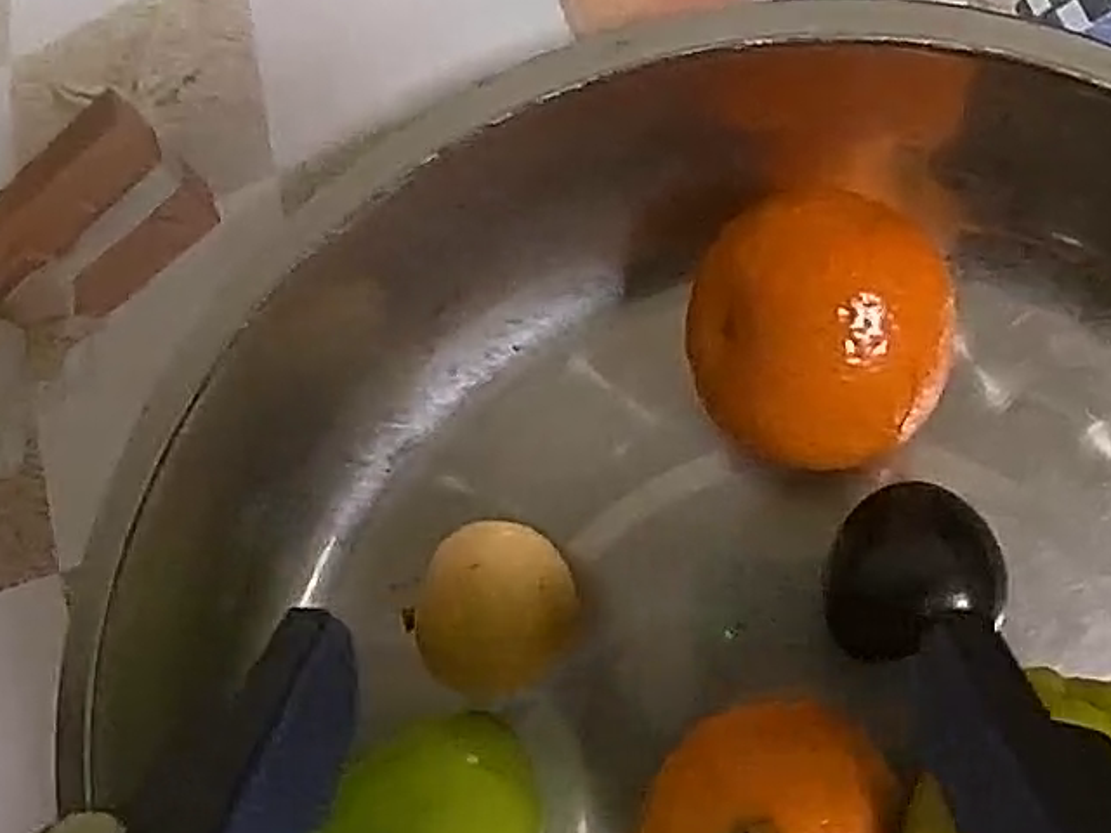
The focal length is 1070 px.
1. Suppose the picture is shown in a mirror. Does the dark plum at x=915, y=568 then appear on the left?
yes
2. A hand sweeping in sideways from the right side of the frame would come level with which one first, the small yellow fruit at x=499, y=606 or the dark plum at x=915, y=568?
the dark plum
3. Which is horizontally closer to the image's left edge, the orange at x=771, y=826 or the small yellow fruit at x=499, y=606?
the small yellow fruit
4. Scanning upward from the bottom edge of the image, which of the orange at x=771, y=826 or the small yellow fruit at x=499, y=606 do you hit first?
the orange
